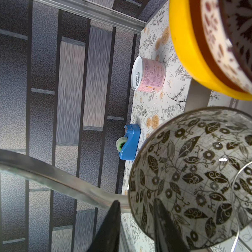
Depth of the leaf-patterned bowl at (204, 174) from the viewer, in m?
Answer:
roughly 0.148m
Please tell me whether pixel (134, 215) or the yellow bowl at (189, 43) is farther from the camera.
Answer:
pixel (134, 215)
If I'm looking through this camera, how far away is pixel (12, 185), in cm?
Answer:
roughly 55.0cm
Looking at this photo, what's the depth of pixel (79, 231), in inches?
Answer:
roughly 26.0in
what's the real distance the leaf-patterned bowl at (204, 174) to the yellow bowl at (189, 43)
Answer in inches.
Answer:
roughly 5.0in
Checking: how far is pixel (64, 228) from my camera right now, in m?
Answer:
roughly 0.636m
